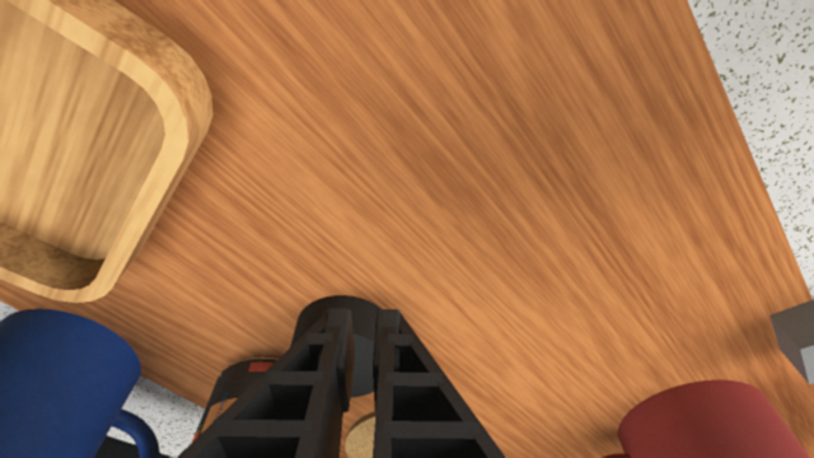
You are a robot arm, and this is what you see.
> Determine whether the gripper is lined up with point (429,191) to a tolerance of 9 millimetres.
No.
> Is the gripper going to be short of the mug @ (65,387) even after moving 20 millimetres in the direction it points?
Yes.
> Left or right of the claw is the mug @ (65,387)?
Left.
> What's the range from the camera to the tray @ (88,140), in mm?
173 millimetres.
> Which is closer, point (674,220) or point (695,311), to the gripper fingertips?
Point (674,220).
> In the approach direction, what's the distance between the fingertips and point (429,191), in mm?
80 millimetres.
